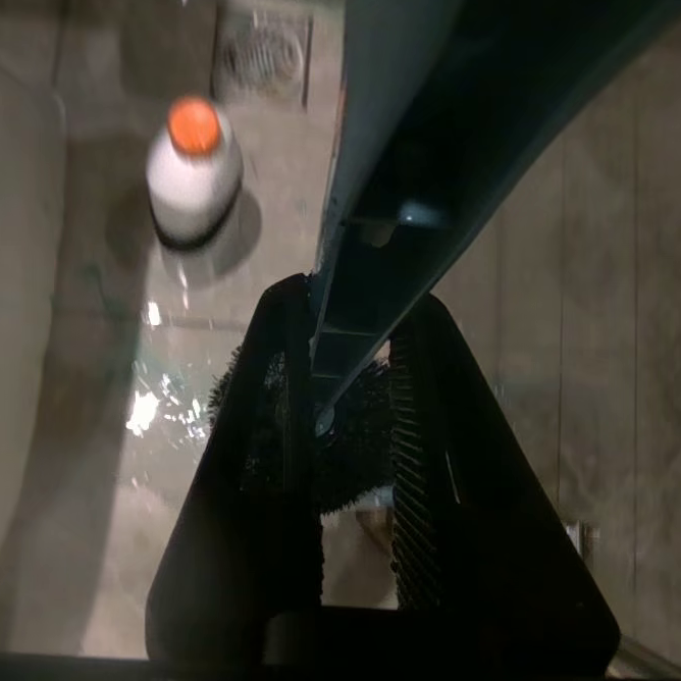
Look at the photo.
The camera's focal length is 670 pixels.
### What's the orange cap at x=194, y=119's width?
About 3.2 centimetres, judging by the image.

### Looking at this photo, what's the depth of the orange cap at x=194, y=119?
It's roughly 40.2 centimetres from the lens.

